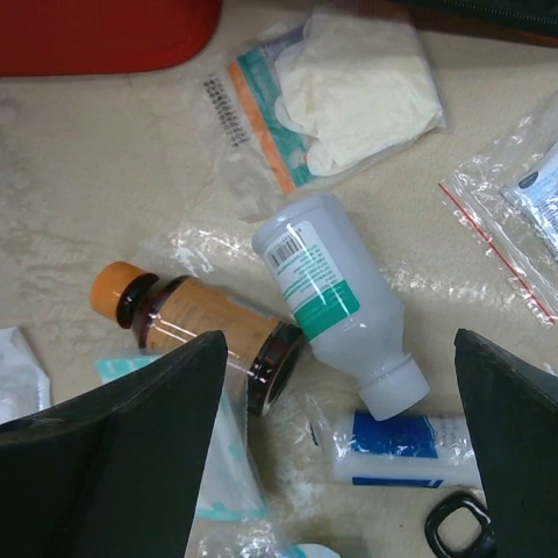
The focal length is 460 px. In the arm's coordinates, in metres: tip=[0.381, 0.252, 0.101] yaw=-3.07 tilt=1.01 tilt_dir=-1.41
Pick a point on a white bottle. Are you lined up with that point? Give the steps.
White bottle: pixel (345, 307)
Going straight down, the gripper lands at: (353, 341)
Error right in the image ~ -0.002 m
Error up in the image ~ 0.013 m
Image right, in the arm's axes = (cos(yaw), sin(yaw)) = (cos(-3.07), sin(-3.07)) = (-0.997, -0.072)
Image up, in the arm's axes = (-sin(yaw), cos(yaw)) = (0.072, -0.997)
Move = error right * image right + error up * image up = -0.002 * (-0.997, -0.072) + 0.013 * (0.072, -0.997) = (0.003, -0.013) m
New position = tip + move = (0.381, 0.252) + (0.003, -0.013) = (0.384, 0.239) m
Length of the move = sqrt(0.003**2 + (-0.013)**2) = 0.013 m
Lined up (within 0.02 m)? 0.013 < 0.02, so yes
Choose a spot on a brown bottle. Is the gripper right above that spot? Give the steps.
Brown bottle: pixel (166, 314)
Going straight down, the gripper lands at: (353, 341)
Error right in the image ~ -0.080 m
Error up in the image ~ 0.011 m
Image right, in the arm's axes = (cos(yaw), sin(yaw)) = (cos(-3.07), sin(-3.07)) = (-0.997, -0.072)
Image up, in the arm's axes = (-sin(yaw), cos(yaw)) = (0.072, -0.997)
Move = error right * image right + error up * image up = -0.080 * (-0.997, -0.072) + 0.011 * (0.072, -0.997) = (0.081, -0.005) m
New position = tip + move = (0.381, 0.252) + (0.081, -0.005) = (0.462, 0.247) m
Length of the move = sqrt(0.081**2 + (-0.005)**2) = 0.081 m
Lined up (within 0.02 m)? 0.081 >= 0.02, so no
